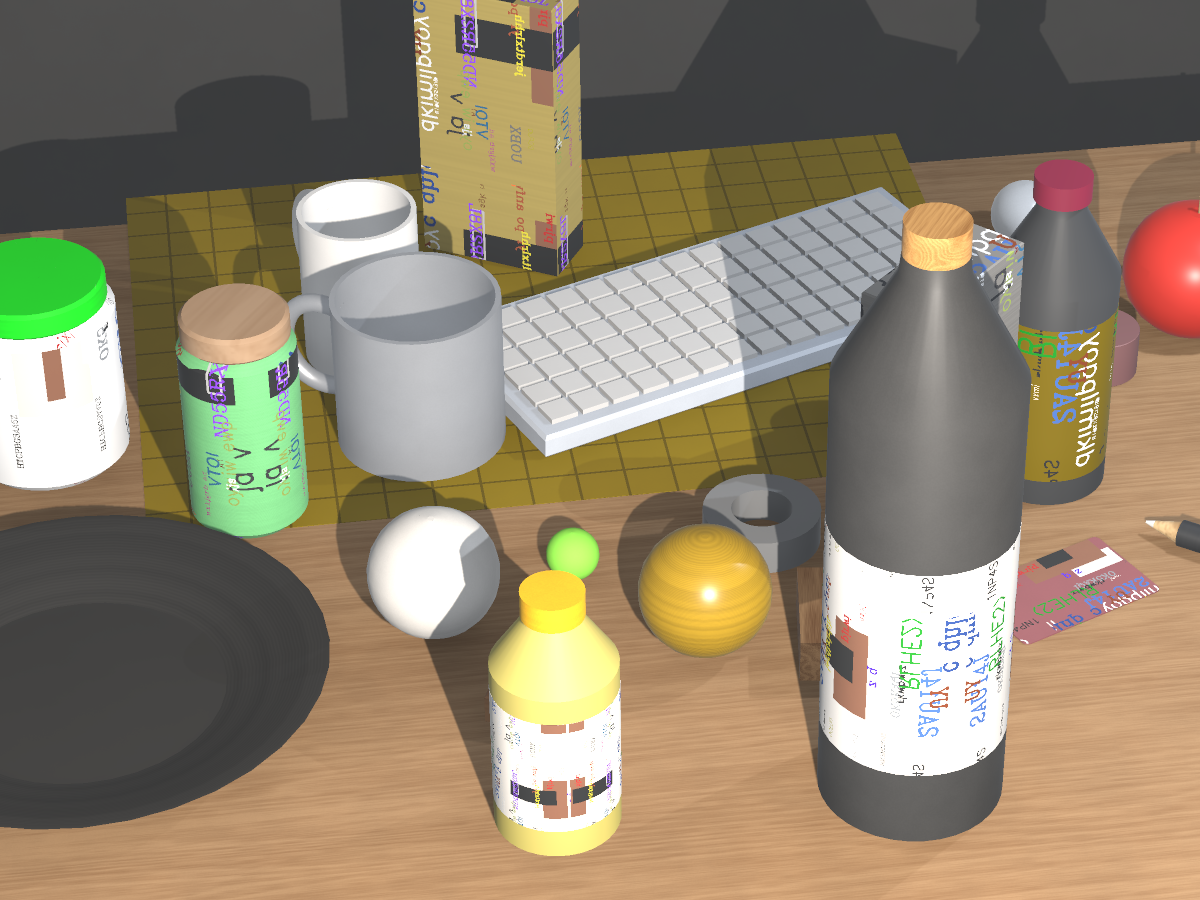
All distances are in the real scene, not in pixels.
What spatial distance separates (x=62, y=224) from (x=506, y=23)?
0.58m

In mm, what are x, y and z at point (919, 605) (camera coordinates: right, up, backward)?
(141, -69, -1527)

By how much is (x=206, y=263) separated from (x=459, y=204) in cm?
15.4

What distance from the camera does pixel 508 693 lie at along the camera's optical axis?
1.56m

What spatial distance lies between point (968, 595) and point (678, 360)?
16.29 inches

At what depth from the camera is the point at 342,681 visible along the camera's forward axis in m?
1.71

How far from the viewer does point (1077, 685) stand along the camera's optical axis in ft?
5.57

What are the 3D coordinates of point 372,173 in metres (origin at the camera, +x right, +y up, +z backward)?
(-0.159, 0.193, -2.412)

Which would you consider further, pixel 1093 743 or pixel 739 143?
pixel 739 143

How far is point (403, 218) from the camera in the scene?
192.3cm

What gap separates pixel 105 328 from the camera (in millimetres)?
1810

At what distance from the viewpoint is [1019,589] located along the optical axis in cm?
176.1

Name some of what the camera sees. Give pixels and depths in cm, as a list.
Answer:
- bottle [1066, 334]: 175.9 cm
- jar [242, 410]: 175.2 cm

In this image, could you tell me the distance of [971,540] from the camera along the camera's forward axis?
4.955 feet

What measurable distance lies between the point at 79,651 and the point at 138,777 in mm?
107

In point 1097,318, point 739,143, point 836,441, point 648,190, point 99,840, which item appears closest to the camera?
point 836,441

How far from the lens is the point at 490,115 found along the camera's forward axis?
1967 millimetres

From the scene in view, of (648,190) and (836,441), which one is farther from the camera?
(648,190)
